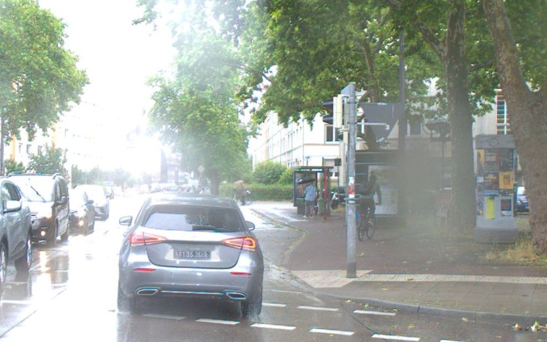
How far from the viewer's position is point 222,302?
398 inches

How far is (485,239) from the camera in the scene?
24.2 m

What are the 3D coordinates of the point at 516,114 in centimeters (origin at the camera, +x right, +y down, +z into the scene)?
(537, -119, 2038)

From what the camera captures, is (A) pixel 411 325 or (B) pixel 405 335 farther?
(A) pixel 411 325

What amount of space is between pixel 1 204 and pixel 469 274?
336 inches

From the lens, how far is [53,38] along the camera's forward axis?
54690mm

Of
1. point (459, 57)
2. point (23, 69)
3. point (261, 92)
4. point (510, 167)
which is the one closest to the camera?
point (510, 167)

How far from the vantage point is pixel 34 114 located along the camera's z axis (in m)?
55.6

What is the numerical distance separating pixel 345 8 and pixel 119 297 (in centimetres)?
2492

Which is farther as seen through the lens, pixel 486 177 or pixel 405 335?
pixel 486 177

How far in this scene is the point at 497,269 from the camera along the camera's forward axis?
1767 cm

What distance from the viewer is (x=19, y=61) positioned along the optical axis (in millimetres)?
53994

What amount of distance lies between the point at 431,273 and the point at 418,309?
476 centimetres

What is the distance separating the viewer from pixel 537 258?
64.5 feet

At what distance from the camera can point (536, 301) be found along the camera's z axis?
509 inches

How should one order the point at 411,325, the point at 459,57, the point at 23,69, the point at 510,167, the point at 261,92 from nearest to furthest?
the point at 411,325 < the point at 510,167 < the point at 459,57 < the point at 261,92 < the point at 23,69

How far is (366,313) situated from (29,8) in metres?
49.4

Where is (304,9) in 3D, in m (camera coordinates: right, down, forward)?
(1.14, -5.73, 33.37)

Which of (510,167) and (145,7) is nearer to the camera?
(510,167)

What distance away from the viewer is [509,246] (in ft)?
78.1

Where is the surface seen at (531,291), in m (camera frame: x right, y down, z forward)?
(3.89, 1.74, 13.91)

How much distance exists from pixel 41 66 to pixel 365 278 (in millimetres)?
40904

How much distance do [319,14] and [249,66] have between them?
7140mm
